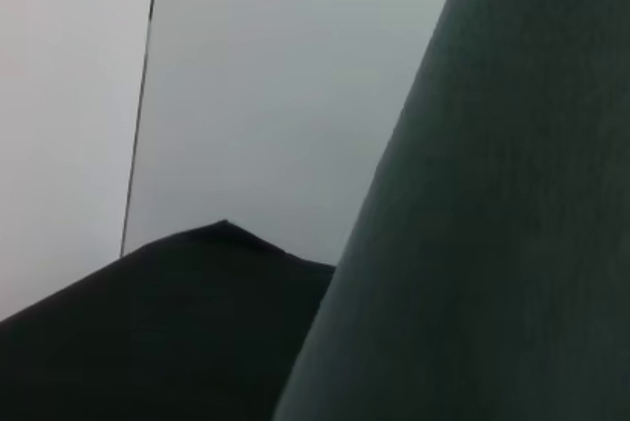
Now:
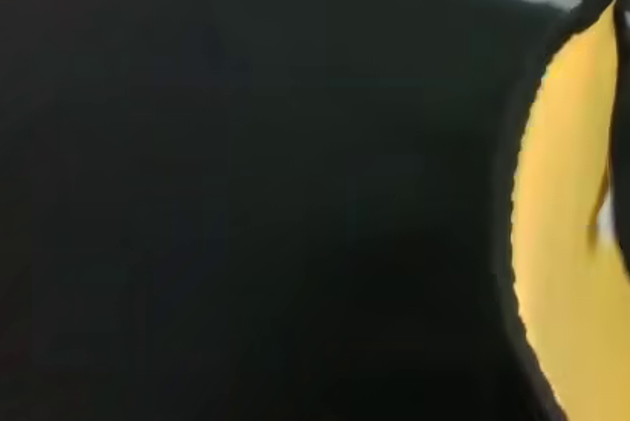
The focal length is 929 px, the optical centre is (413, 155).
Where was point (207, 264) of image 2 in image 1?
out of view
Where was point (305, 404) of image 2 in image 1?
out of view
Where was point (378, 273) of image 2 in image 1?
out of view
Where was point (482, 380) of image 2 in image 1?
out of view
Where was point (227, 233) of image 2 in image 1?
out of view
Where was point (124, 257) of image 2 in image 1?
out of view
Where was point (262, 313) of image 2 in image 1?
out of view
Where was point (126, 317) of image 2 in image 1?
out of view
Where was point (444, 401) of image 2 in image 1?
out of view
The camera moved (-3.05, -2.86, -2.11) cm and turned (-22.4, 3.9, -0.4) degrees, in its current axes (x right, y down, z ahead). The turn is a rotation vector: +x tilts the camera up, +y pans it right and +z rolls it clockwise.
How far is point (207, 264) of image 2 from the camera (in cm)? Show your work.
Same point in image 1: out of view, so can't triangulate
Depth ≈ 51.1 cm
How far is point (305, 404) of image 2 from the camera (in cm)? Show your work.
Same point in image 1: out of view, so can't triangulate
Depth ≈ 44.5 cm
